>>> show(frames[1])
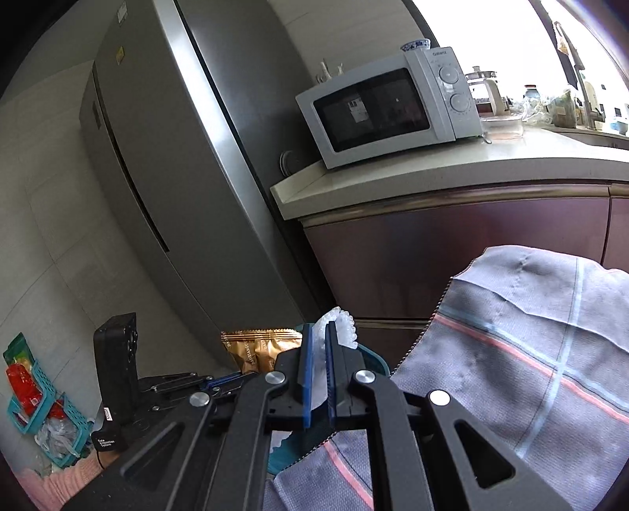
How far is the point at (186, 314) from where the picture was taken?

About 109.5 cm

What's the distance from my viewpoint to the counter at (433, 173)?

About 35.5 cm

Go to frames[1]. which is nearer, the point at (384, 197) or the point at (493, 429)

The point at (493, 429)

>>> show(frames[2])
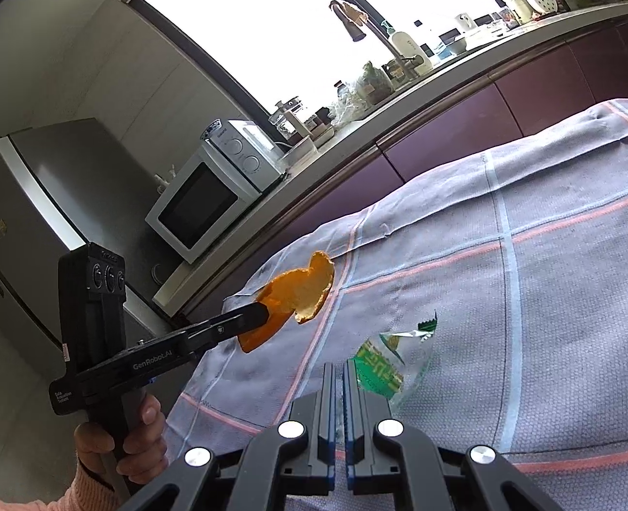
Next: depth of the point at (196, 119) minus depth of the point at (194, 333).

About 94.1 cm

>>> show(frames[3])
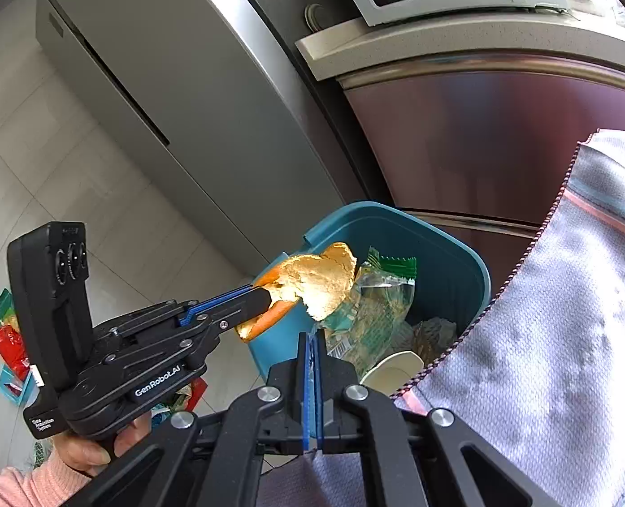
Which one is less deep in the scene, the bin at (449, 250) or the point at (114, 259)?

The bin at (449, 250)

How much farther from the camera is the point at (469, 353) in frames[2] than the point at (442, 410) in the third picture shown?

7.4 cm

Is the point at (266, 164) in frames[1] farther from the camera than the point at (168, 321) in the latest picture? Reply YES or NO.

YES

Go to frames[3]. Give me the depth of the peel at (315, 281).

About 18.8 cm

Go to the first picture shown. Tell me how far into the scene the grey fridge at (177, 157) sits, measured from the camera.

About 46.8 cm

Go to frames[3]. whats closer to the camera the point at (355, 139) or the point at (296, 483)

The point at (296, 483)

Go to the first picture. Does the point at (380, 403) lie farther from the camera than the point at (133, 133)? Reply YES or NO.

NO

